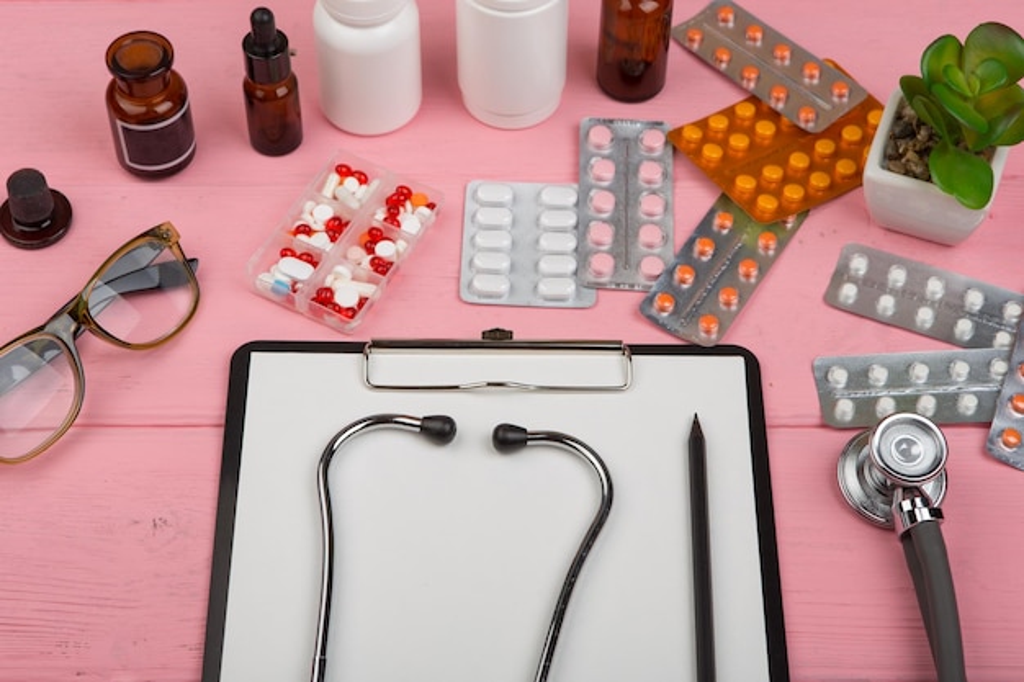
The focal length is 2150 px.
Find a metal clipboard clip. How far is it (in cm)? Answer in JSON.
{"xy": [498, 363], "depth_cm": 96.5}
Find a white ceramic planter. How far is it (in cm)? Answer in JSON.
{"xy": [918, 193], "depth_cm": 98.6}
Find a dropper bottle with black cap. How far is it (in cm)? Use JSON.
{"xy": [270, 89], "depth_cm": 100.8}
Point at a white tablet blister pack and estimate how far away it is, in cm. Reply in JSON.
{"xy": [911, 386], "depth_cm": 96.7}
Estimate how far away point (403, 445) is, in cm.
94.3
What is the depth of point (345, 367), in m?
0.963
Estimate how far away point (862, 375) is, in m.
0.970
